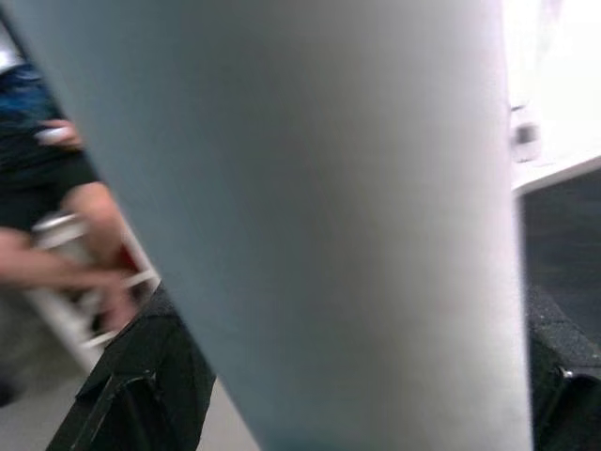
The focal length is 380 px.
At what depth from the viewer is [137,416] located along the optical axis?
0.062 meters

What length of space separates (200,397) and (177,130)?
2.06 inches

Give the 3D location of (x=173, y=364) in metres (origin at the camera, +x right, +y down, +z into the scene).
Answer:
(-0.022, 0.025, 0.066)

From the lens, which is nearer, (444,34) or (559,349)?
(444,34)

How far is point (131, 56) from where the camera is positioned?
4.2cm

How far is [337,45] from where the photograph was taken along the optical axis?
0.039 metres

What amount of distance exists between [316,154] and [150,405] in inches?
2.00

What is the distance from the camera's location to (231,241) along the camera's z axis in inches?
1.98

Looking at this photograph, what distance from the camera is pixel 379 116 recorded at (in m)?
0.043

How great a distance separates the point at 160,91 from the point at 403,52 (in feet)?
0.090

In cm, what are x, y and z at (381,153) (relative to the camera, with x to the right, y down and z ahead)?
(1.0, -0.8, 4.4)

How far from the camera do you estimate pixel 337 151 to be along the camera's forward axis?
0.043m

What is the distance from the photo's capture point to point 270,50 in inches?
1.54

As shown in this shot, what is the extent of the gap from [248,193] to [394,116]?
19mm

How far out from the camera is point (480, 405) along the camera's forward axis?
0.062 meters

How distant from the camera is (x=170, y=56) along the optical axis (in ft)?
0.135

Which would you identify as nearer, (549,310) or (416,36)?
(416,36)

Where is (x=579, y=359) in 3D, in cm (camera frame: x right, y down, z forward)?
(4.5, 2.2, 6.1)
